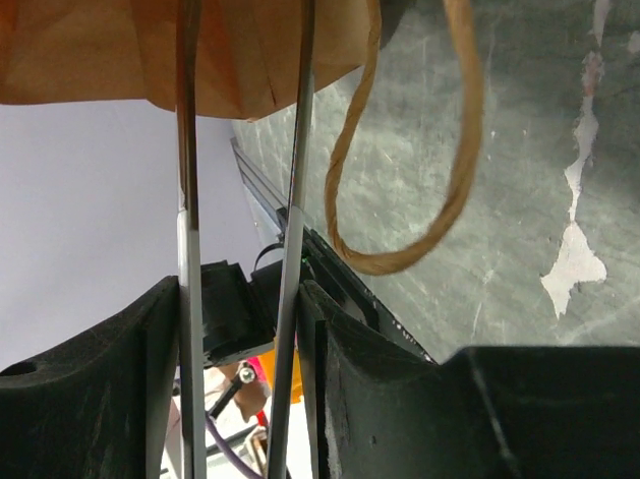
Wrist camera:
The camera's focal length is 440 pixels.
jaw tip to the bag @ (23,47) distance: 13.2 centimetres
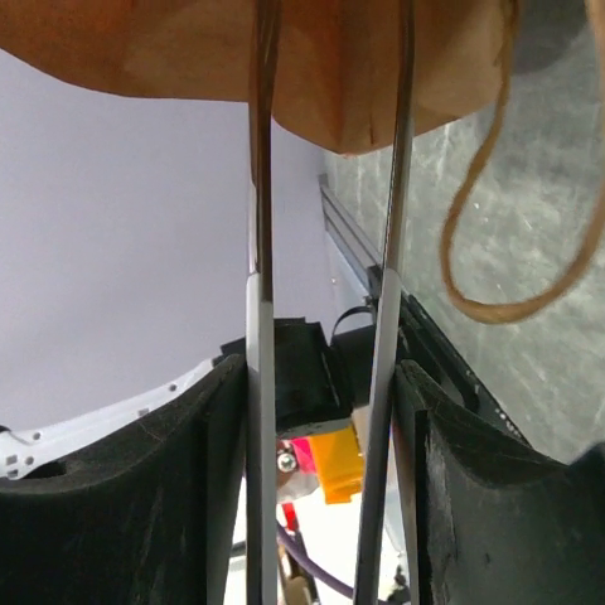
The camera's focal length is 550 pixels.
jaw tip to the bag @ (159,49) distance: 13.6 centimetres
